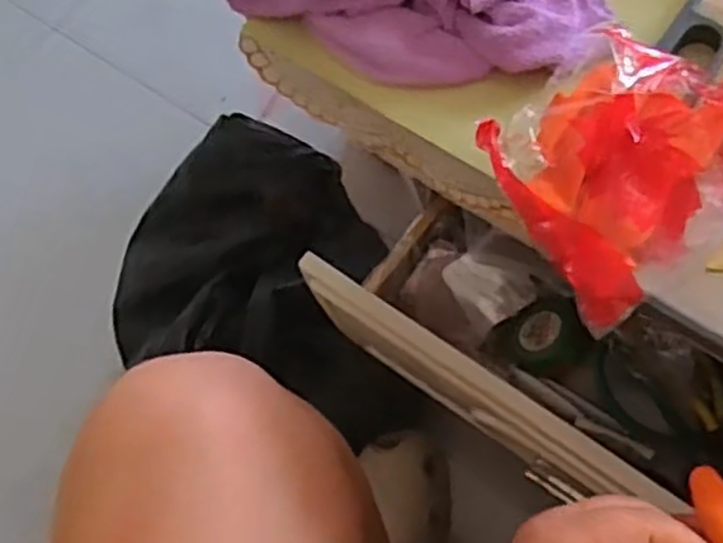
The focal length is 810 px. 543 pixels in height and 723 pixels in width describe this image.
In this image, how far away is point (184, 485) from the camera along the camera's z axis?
42.4cm

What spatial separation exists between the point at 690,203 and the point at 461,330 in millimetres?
363

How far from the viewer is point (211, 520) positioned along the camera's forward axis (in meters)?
0.424

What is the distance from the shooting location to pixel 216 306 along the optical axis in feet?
2.676

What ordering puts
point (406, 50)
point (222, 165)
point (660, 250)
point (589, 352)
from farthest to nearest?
point (222, 165) > point (589, 352) > point (406, 50) > point (660, 250)

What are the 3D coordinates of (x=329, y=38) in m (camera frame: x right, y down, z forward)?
(-0.018, -0.144, 0.508)

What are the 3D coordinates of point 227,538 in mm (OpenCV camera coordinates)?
(-64, 132, 424)

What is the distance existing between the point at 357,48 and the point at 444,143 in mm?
80

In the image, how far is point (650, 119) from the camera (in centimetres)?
37.8

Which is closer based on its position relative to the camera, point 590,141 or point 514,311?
point 590,141

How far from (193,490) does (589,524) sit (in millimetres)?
197

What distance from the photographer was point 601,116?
1.264 ft

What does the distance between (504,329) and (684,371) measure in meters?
0.170

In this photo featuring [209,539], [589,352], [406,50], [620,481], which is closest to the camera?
[209,539]

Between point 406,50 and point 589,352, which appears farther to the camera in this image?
point 589,352

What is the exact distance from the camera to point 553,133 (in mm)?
395

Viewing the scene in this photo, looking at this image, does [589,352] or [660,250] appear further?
[589,352]

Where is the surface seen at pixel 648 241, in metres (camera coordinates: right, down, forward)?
(0.138, -0.014, 0.374)

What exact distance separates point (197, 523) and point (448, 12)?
31.0 centimetres

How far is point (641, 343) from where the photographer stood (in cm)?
60.3

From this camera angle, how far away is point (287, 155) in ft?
2.511

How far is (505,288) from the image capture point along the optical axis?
69.3 cm

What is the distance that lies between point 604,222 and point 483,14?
0.152 meters
